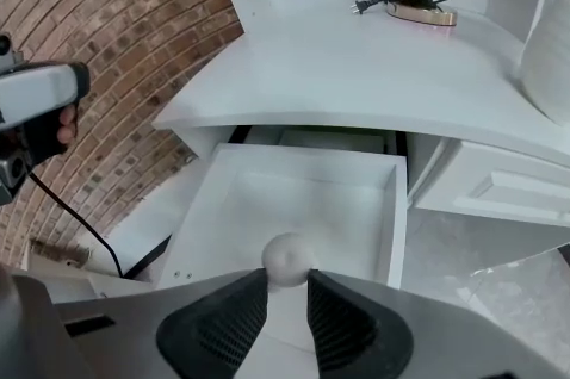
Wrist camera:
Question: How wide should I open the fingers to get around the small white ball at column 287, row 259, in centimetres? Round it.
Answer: 3 centimetres

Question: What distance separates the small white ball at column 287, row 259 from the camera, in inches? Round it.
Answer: 4 inches

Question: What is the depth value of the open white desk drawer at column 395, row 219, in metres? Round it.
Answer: 0.20 metres

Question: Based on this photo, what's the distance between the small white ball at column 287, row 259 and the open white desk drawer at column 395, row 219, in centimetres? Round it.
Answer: 16 centimetres

